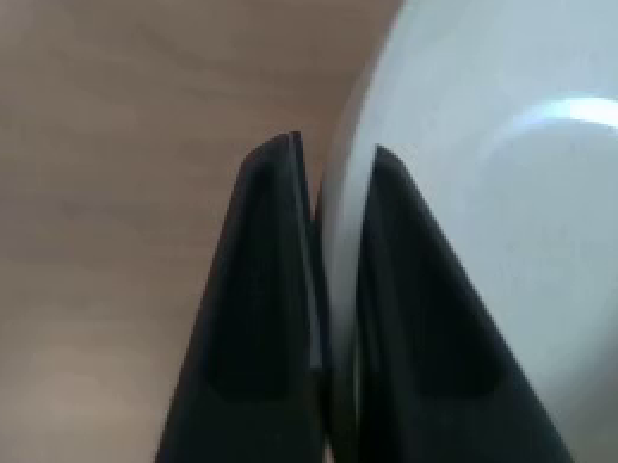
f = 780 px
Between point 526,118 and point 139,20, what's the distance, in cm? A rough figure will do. roughly 8 centimeters
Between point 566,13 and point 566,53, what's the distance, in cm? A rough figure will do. roughly 1 centimeter
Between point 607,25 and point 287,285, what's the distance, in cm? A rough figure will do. roughly 10 centimeters
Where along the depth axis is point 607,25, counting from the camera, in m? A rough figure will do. Maybe 0.15 meters.
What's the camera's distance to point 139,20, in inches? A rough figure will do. 5 inches.
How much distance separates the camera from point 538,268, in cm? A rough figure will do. 16 centimeters, roughly.
